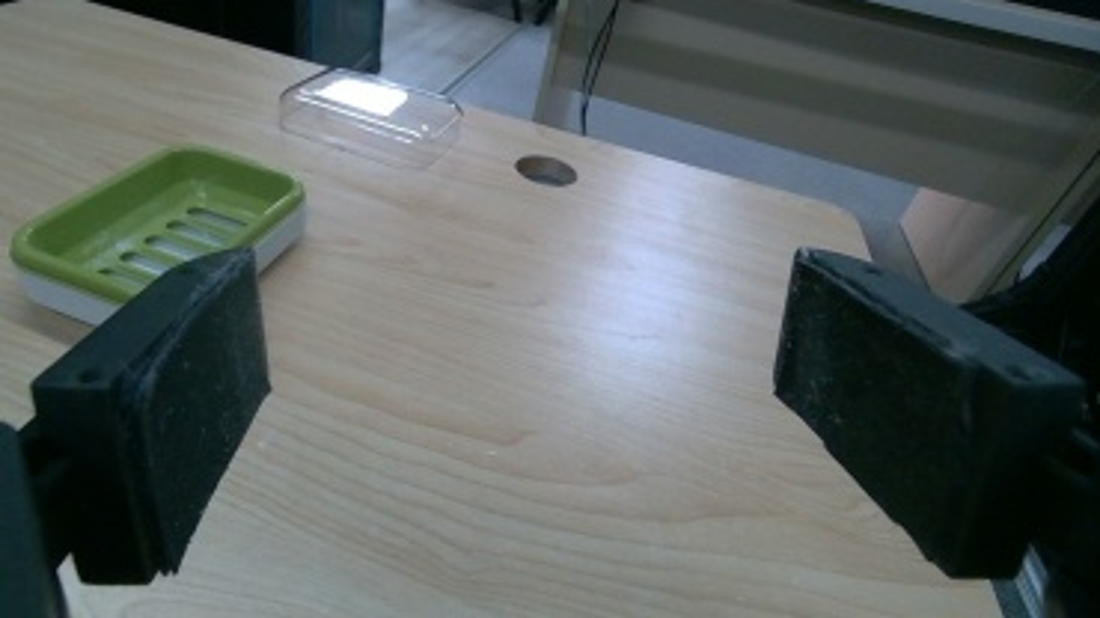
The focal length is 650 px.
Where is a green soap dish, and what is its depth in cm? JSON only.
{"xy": [197, 203], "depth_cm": 38.0}
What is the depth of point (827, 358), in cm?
9.0
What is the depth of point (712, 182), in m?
0.530
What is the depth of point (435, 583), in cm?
22.9
